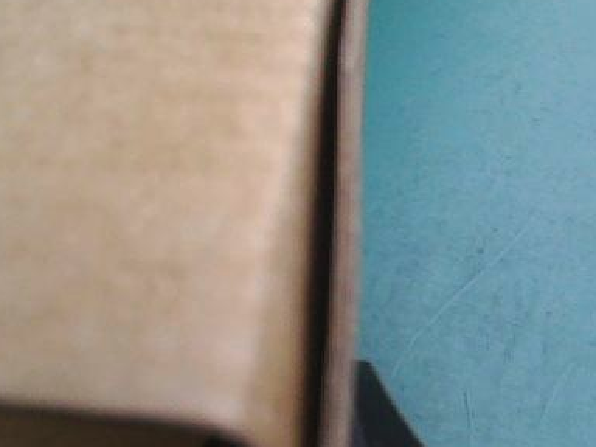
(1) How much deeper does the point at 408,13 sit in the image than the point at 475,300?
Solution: 0.054 meters
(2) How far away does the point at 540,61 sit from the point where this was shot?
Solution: 0.304 meters
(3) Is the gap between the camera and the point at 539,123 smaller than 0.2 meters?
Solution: No
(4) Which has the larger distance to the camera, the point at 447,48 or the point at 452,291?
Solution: The point at 447,48
